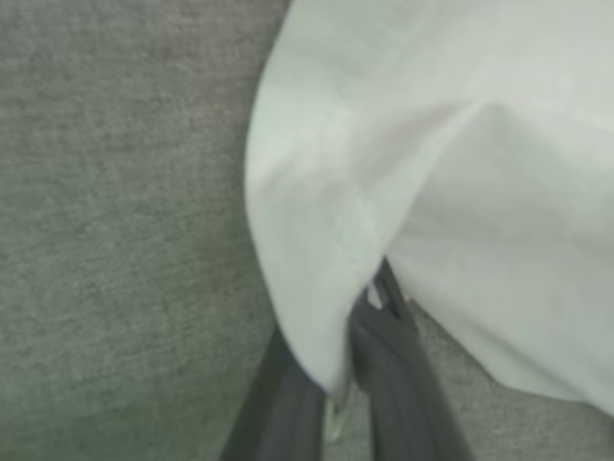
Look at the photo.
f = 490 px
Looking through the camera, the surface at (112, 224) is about 70 mm away.
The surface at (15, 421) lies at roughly 75 mm from the camera.
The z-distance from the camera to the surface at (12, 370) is 73 mm.
